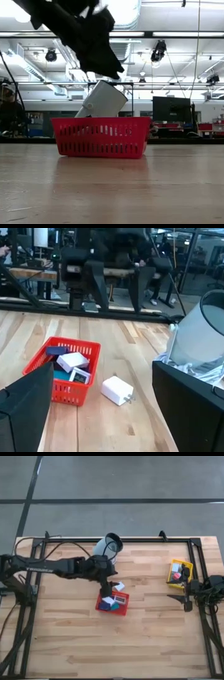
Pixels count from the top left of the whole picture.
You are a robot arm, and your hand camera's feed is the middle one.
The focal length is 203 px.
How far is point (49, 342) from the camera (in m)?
0.425
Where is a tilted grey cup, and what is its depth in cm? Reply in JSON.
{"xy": [210, 330], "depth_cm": 33.4}
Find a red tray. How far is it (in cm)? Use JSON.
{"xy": [66, 372], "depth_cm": 38.8}
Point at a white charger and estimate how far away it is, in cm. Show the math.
Pixel: (116, 390)
Edge pixels: (103, 381), (130, 399)
Apparent size = √((130 - 103)² + (399 - 381)²) = 32 px
Actual size ≈ 5.8 cm
Depth = focal length × actual size / apparent size = 203 × 5.8 / 32 = 36.8 cm
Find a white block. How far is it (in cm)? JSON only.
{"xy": [73, 361], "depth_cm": 38.8}
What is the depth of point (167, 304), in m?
3.933
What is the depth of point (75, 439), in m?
0.283
